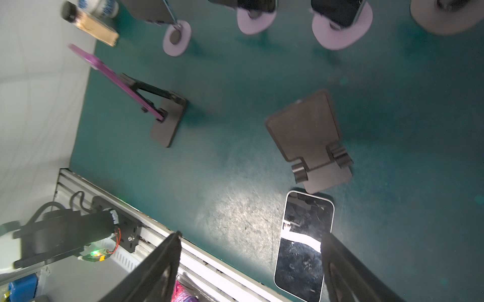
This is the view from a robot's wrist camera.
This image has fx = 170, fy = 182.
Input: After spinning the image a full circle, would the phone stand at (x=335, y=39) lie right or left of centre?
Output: Right
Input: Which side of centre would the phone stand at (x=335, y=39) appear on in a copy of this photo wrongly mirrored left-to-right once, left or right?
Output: Left
